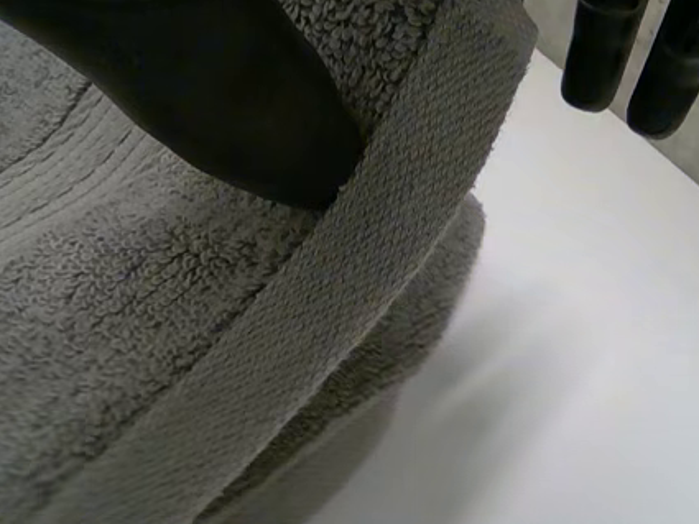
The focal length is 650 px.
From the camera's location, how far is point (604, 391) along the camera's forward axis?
0.348 metres

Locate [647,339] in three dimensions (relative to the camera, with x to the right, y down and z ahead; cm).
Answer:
(18.4, 4.8, 38.6)

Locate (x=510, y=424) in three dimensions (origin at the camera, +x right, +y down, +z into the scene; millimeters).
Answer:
(80, 81, 314)

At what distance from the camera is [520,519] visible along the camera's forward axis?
286 millimetres

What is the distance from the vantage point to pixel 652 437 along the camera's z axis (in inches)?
13.35

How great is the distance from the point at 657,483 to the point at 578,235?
0.172 m

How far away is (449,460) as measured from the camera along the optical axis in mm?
292

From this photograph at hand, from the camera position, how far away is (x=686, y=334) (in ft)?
1.323

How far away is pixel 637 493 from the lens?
0.314 m

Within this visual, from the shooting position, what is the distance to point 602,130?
1.792ft

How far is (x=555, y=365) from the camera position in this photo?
347 mm

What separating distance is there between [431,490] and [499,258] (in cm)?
15.7

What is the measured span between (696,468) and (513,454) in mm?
116

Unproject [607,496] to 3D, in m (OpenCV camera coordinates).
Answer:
(0.127, 0.116, 0.307)

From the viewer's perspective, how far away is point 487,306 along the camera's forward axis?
0.358m
